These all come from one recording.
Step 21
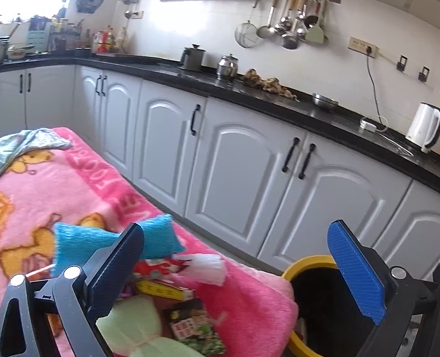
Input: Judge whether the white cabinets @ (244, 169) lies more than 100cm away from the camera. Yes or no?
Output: no
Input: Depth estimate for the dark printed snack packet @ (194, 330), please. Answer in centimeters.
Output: 21.1cm, roughly.
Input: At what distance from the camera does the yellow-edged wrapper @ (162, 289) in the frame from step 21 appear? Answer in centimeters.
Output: It's roughly 22.2cm from the lens.
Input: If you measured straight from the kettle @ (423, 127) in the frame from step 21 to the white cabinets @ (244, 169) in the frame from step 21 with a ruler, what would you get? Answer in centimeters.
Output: About 87.0cm apart.
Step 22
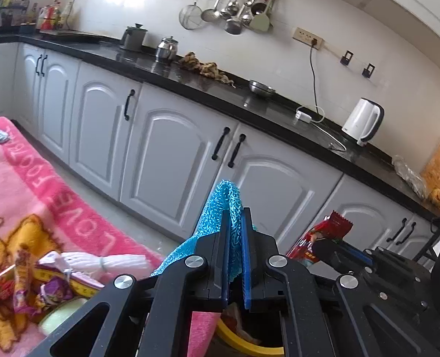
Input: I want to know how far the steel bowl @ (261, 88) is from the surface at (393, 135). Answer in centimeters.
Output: That's roughly 84.6cm.
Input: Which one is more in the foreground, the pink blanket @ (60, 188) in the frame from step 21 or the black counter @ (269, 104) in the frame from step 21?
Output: The pink blanket, by the look of it.
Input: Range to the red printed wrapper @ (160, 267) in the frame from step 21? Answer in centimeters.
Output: Approximately 23.2cm.
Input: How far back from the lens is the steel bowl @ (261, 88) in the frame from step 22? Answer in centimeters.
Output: About 102.1cm.
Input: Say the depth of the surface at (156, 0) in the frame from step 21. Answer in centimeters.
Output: 140.6cm or so.
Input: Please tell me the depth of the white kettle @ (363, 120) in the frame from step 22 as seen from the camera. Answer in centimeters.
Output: About 89.9cm from the camera.
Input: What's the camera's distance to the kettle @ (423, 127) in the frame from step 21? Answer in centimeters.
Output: The depth is 69.7cm.
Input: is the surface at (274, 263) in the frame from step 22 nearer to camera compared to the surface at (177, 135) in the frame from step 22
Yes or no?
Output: yes
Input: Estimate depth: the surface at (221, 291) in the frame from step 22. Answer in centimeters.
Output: It's 6.9cm away.
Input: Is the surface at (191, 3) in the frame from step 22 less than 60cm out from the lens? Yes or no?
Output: no
